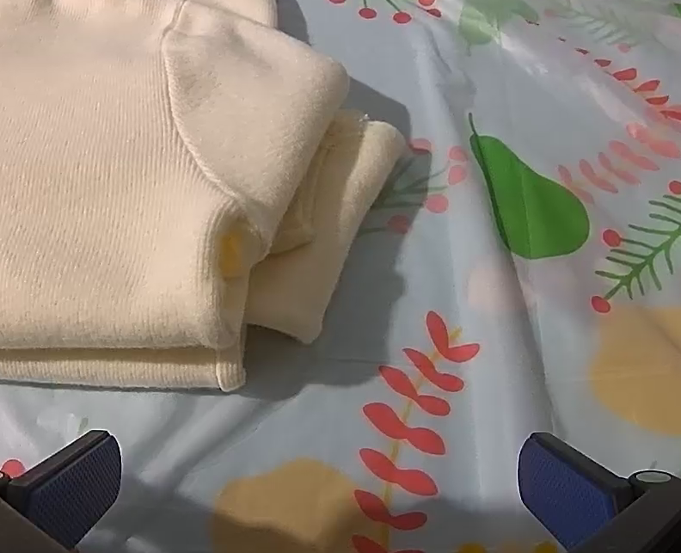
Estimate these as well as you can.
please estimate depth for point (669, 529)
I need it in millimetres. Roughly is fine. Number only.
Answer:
74
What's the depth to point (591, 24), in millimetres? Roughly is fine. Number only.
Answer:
417
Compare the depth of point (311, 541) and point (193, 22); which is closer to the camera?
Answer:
point (311, 541)
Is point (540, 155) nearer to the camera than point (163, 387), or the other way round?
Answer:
point (163, 387)
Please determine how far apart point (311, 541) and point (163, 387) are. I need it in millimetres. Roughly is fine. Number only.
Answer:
82
